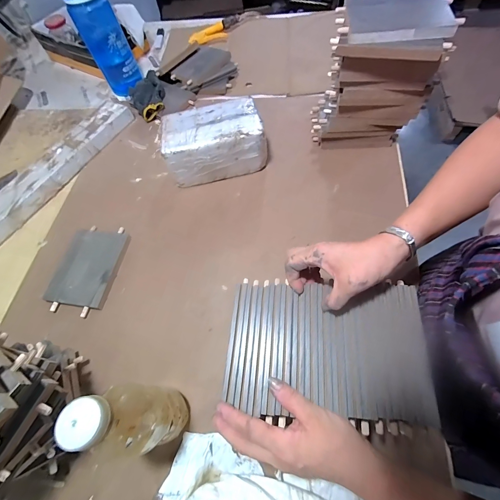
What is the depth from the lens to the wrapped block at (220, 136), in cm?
59.0
